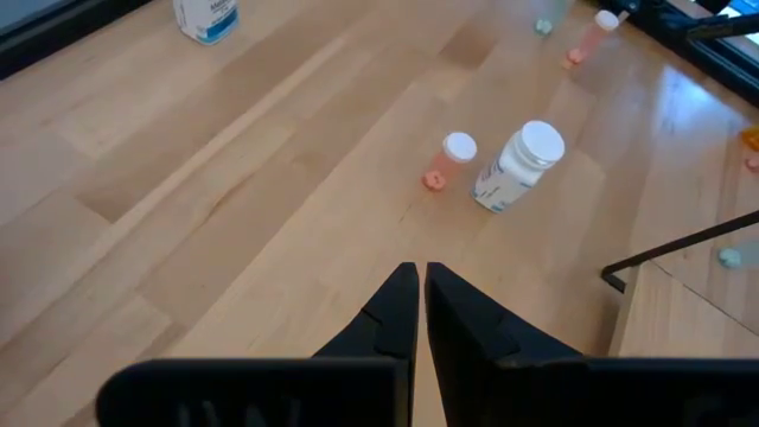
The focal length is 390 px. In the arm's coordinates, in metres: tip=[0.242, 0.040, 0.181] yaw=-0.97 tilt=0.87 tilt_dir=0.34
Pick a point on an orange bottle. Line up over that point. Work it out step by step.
Orange bottle: at (457, 153)
Going straight down, the gripper lands at: (317, 362)
Error right in the image ≈ 0.087 m
Error up in the image ≈ 0.152 m
Image right, in the arm's axes = (cos(yaw), sin(yaw)) = (cos(-0.97), sin(-0.97)) = (0.565, -0.825)
Image up, in the arm's axes = (-sin(yaw), cos(yaw)) = (0.825, 0.565)
Move = error right · image right + error up · image up = 0.087 · (0.565, -0.825) + 0.152 · (0.825, 0.565) = (0.175, 0.014) m
Goal = tip + move = (0.242, 0.040) + (0.175, 0.014) = (0.417, 0.054) m
Length of the move = √(0.175² + 0.014²) = 0.176 m
Lined up to begin with (within 0.02 m)? 0.176 ≥ 0.02, so no
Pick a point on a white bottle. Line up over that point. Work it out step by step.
White bottle: at (534, 150)
Going straight down, the gripper lands at: (317, 362)
Error right in the image ≈ 0.142 m
Error up in the image ≈ 0.150 m
Image right, in the arm's axes = (cos(yaw), sin(yaw)) = (cos(-0.97), sin(-0.97)) = (0.565, -0.825)
Image up, in the arm's axes = (-sin(yaw), cos(yaw)) = (0.825, 0.565)
Move = error right · image right + error up · image up = 0.142 · (0.565, -0.825) + 0.150 · (0.825, 0.565) = (0.204, -0.032) m
Goal = tip + move = (0.242, 0.040) + (0.204, -0.032) = (0.446, 0.008) m
Length of the move = √(0.204² + (-0.032)²) = 0.206 m
Lined up to begin with (within 0.02 m)? 0.206 ≥ 0.02, so no
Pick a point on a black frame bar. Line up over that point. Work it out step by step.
Black frame bar: at (739, 223)
Going straight down, the gripper lands at: (317, 362)
Error right in the image ≈ 0.268 m
Error up in the image ≈ 0.087 m
Image right, in the arm's axes = (cos(yaw), sin(yaw)) = (cos(-0.97), sin(-0.97)) = (0.565, -0.825)
Image up, in the arm's axes = (-sin(yaw), cos(yaw)) = (0.825, 0.565)
Move = error right · image right + error up · image up = 0.268 · (0.565, -0.825) + 0.087 · (0.825, 0.565) = (0.223, -0.172) m
Goal = tip + move = (0.242, 0.040) + (0.223, -0.172) = (0.465, -0.132) m
Length of the move = √(0.223² + (-0.172)²) = 0.282 m
Lined up to begin with (within 0.02 m)? 0.282 ≥ 0.02, so no
